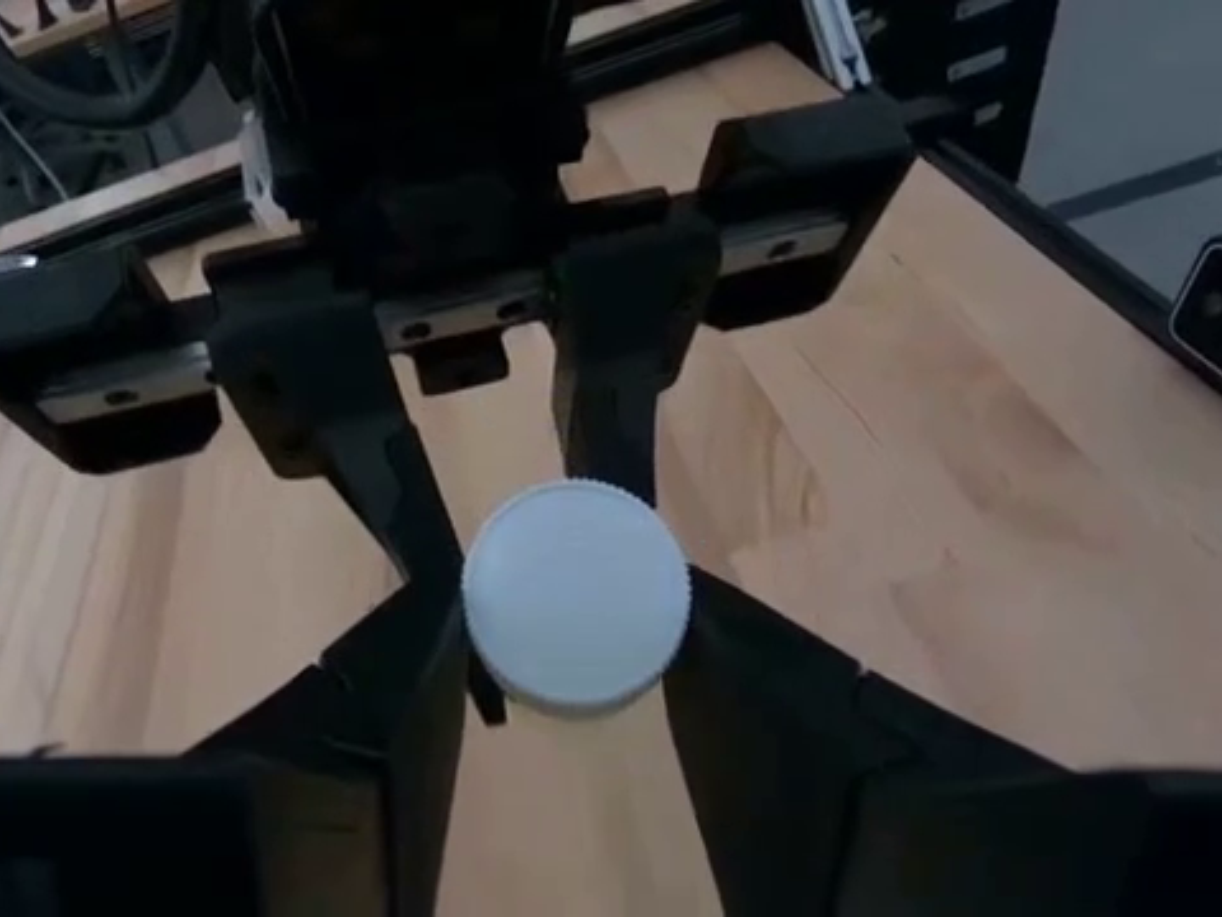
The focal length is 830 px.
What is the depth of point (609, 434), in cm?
15.0
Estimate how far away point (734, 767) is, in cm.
8.1
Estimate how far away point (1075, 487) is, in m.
0.304
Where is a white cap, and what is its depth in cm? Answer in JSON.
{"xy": [579, 569], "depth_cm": 9.5}
